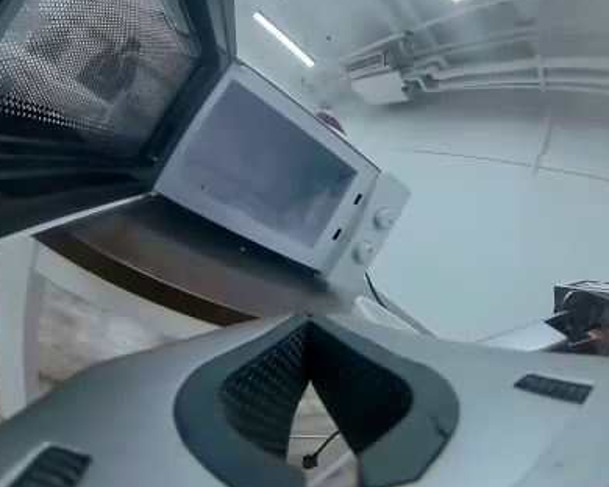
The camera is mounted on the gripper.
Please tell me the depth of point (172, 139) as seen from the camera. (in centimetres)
Depth: 27.3 centimetres.
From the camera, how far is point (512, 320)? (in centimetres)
I'd say 132.7 centimetres.
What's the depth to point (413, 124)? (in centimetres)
About 261.1 centimetres from the camera.
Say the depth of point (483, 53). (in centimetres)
165.9 centimetres.
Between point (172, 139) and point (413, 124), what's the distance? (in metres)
Looks like 3.150 metres.
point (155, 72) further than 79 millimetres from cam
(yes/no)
Yes
